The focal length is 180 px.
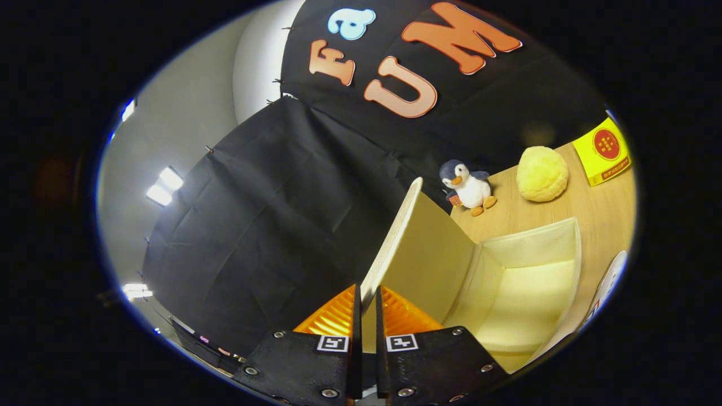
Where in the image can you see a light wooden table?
(598,220)

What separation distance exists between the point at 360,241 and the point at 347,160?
53.6 centimetres

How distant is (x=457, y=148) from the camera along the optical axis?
75.7cm

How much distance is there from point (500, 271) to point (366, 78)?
37.06 inches

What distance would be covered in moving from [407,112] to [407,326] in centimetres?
88.4

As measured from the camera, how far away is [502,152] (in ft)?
2.001

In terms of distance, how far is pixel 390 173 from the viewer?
106.0 centimetres

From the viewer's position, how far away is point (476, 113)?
0.529 metres

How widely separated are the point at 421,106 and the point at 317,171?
0.660 m

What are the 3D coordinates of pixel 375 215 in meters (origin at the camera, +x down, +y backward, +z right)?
(0.030, -1.065, 0.045)

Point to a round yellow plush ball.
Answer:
(542,173)

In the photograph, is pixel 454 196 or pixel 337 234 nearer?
pixel 454 196

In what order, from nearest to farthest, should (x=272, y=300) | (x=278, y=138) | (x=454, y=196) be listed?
(x=454, y=196) < (x=272, y=300) < (x=278, y=138)

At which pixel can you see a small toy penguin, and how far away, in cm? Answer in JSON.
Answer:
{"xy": [467, 186], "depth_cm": 56.4}

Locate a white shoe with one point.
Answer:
[609,282]

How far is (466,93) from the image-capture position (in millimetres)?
476

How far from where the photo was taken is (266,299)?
29.87 inches

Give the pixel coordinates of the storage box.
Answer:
[530,282]

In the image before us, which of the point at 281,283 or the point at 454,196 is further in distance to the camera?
the point at 281,283

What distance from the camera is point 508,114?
17.03 inches

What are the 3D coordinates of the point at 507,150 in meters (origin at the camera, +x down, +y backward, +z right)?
(-0.294, -0.582, 0.595)

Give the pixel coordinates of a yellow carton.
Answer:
(604, 151)

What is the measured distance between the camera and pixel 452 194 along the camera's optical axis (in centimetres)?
68.1
